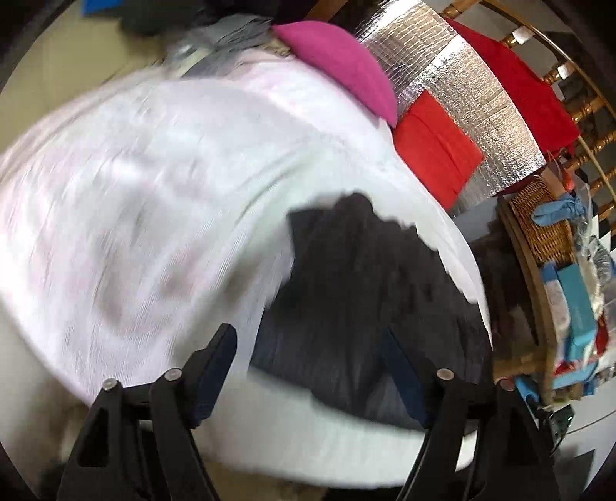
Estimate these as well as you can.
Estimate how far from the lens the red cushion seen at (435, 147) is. 75.2 centimetres
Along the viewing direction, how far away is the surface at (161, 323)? 15.8 centimetres
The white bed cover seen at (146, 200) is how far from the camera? 19.2 centimetres
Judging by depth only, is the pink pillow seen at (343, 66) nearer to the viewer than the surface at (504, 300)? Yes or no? yes
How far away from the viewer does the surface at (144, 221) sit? 18.4 centimetres
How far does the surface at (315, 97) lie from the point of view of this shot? 47.9 centimetres
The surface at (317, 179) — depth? 35.7 centimetres
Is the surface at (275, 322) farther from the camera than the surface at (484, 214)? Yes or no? no
